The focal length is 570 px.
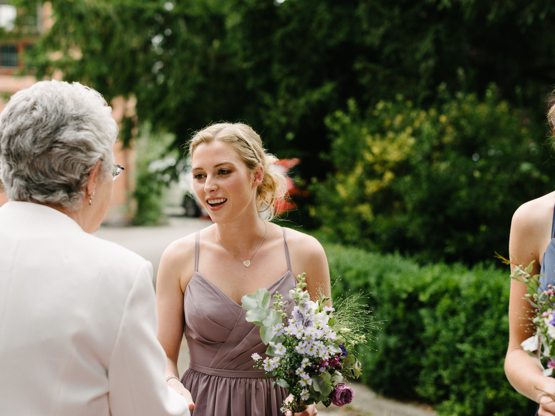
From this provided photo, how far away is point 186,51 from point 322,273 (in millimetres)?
7162

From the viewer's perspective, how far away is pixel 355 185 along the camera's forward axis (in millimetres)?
7165

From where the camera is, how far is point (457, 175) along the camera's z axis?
6.59 m

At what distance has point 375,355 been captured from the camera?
215 inches

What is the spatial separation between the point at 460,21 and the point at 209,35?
3.91 m

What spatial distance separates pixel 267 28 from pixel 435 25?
2.51 metres

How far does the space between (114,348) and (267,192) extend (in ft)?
4.72

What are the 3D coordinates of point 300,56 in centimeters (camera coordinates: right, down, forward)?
(33, -225, 848)

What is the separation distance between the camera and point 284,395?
2448 millimetres

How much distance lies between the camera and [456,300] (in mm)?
4952

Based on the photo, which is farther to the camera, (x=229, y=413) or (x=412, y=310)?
(x=412, y=310)

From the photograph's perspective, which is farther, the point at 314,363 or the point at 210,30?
the point at 210,30

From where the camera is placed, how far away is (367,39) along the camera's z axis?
785cm

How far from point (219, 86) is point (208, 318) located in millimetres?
7430

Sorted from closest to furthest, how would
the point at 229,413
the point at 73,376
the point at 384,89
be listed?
the point at 73,376, the point at 229,413, the point at 384,89

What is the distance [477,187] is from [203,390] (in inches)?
195

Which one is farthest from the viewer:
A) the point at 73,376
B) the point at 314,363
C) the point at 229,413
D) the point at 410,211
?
the point at 410,211

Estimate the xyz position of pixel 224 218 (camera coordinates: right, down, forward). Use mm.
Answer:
(-235, 48, 2514)

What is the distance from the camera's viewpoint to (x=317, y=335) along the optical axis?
194 centimetres

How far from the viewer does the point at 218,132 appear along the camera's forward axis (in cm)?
255

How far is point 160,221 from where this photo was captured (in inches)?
812

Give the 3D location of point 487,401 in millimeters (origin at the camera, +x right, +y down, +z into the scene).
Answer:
(1740, 1610, 4766)
